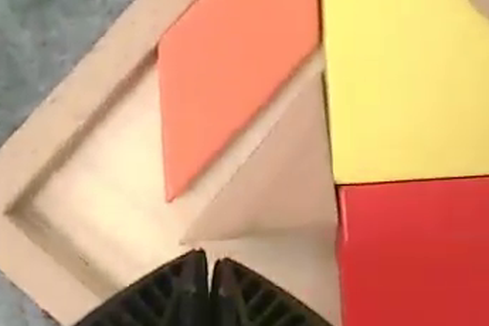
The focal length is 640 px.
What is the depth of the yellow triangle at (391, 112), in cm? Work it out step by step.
Real span ~ 4.9 cm
Edge pixels: (334, 175), (480, 15)
Apparent span = sqrt((480 - 334)**2 + (175 - 15)**2) = 217 px
Depth = focal length * real span / apparent span = 640 * 4.9 / 217 = 14.5 cm
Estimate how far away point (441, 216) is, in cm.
14.3
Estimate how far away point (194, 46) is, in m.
0.14
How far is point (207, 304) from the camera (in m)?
0.12
